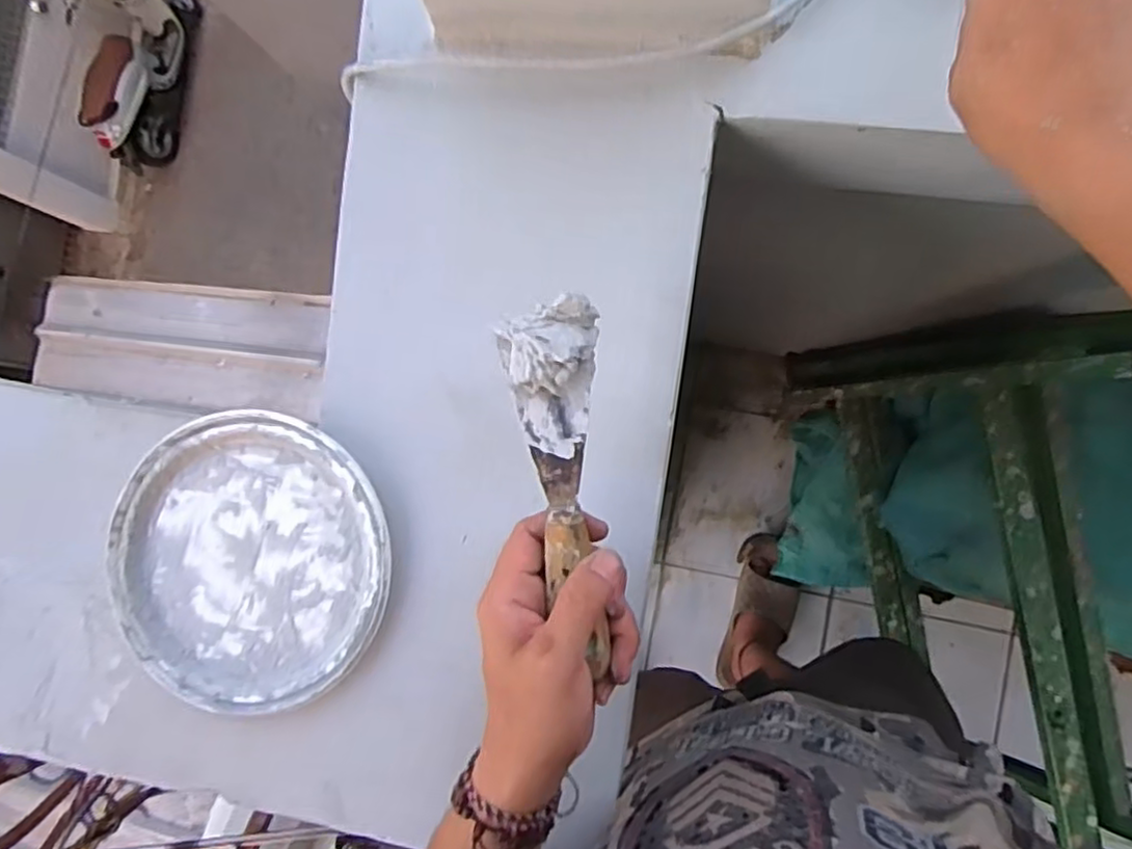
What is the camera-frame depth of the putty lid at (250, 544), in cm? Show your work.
Edges: (248, 410), (248, 715)
Actual size across the view ≈ 18.1 cm
Apparent size = 715 − 410 = 305 px
Focal length ≈ 710 px
Distance from the camera = focal length × actual size ÷ apparent size = 710 × 18.1 ÷ 305 = 42.1 cm
